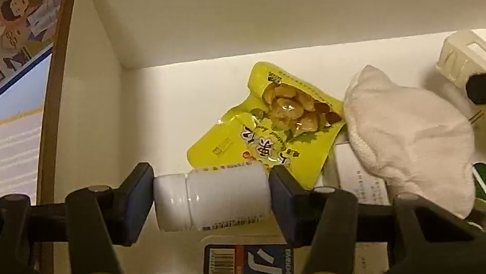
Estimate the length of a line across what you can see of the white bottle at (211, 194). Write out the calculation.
Actual span ≈ 2.4 cm
Opposite edges: (209, 169), (215, 230)
Span in pixels = sqrt((215 - 209)^2 + (230 - 169)^2) = 61 px
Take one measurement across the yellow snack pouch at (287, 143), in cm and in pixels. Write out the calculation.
Actual span ≈ 7.3 cm
Opposite edges: (225, 112), (325, 162)
Span in pixels = sqrt((325 - 225)^2 + (162 - 112)^2) = 112 px
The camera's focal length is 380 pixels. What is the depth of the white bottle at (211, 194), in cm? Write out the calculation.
Depth = focal length * actual span / span in pixels = 380 * 2.4 / 61 = 15.0 cm
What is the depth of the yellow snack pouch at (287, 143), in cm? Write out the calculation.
Depth = focal length * actual span / span in pixels = 380 * 7.3 / 112 = 24.8 cm
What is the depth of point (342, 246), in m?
0.072
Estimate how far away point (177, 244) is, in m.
0.218
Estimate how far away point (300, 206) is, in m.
0.108
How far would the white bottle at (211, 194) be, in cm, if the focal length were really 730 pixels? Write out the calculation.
Depth = focal length * actual span / span in pixels = 730 * 2.4 / 61 = 28.7 cm
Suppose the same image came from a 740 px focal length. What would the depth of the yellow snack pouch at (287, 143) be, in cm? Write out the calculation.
Depth = focal length * actual span / span in pixels = 740 * 7.3 / 112 = 48.2 cm
